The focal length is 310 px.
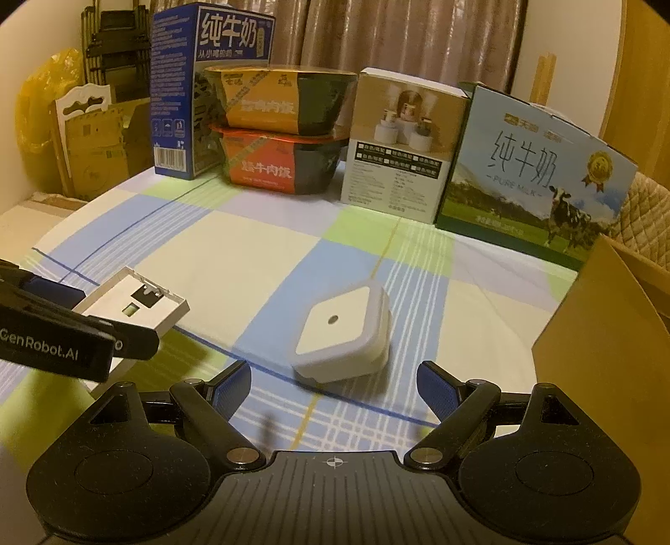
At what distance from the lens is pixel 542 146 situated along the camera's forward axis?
0.29 metres

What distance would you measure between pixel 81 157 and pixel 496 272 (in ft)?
4.41

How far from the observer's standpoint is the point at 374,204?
40.6 cm

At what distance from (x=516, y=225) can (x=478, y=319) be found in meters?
0.18

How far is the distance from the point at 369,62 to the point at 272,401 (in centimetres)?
137.7

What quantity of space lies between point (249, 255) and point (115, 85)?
1.66m

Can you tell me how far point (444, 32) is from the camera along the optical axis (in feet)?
2.84

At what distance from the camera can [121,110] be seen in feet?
2.36

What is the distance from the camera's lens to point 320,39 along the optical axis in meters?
0.98

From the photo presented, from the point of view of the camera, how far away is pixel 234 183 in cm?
42.3

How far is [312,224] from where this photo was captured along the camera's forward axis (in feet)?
1.18

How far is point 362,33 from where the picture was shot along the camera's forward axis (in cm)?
97.4

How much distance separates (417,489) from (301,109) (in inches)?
14.90

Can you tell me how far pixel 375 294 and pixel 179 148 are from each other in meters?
0.39

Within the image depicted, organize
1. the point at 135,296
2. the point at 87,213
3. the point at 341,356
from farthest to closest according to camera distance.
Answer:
the point at 87,213, the point at 135,296, the point at 341,356

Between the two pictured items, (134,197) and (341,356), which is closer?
(341,356)

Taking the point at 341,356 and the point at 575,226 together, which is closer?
the point at 341,356

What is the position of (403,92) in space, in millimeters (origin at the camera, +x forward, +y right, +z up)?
(305, 79, 229)

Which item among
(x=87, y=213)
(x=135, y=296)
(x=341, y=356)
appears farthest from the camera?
(x=87, y=213)

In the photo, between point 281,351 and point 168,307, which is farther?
point 281,351

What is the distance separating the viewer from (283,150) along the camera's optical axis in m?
0.36

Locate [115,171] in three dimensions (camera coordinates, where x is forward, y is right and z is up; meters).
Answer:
(0.839, -0.763, 0.414)

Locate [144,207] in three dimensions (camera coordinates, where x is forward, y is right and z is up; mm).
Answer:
(354, -255, 111)
